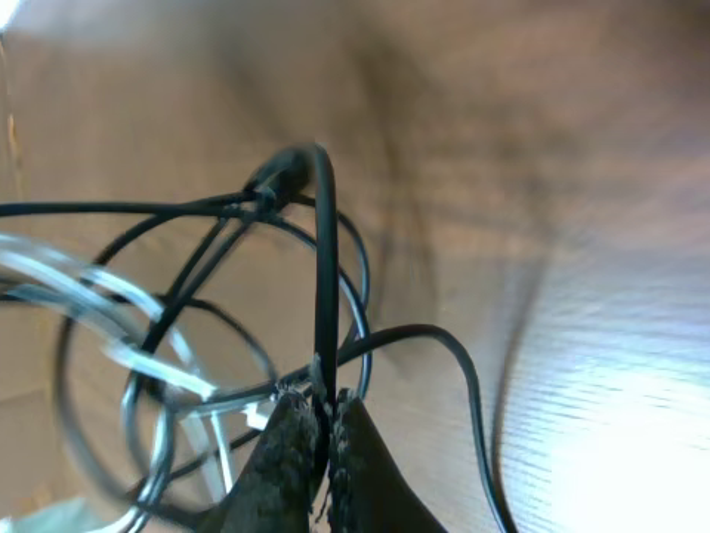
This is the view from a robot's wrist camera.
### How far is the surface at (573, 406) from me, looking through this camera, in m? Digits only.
0.197

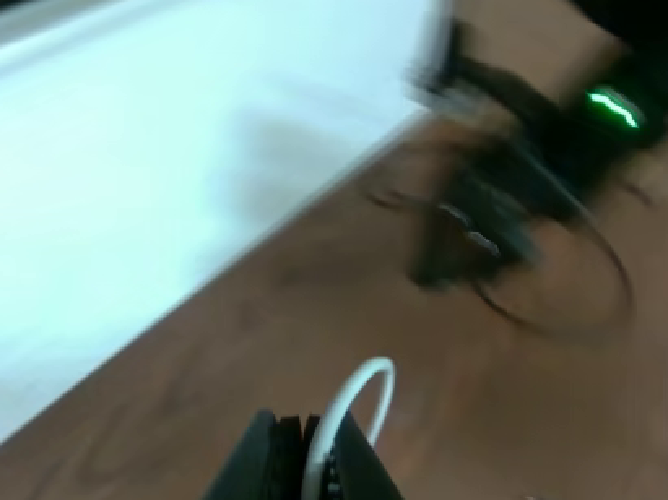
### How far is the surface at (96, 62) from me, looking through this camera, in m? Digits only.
0.444

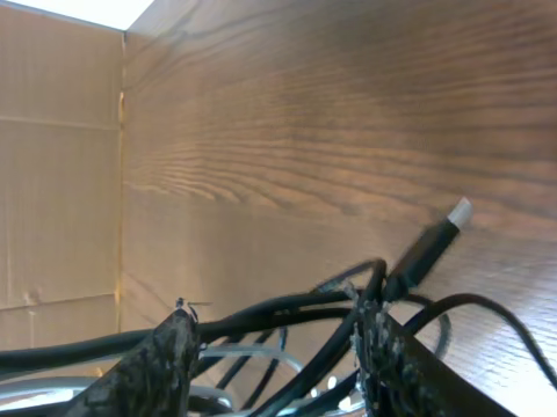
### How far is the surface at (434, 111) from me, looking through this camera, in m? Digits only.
0.255

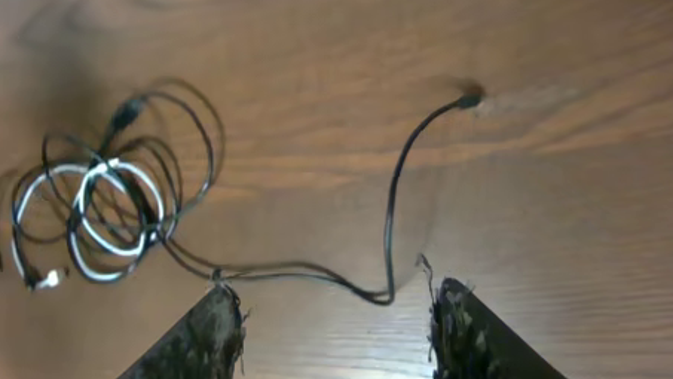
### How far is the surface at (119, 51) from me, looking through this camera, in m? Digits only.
0.543

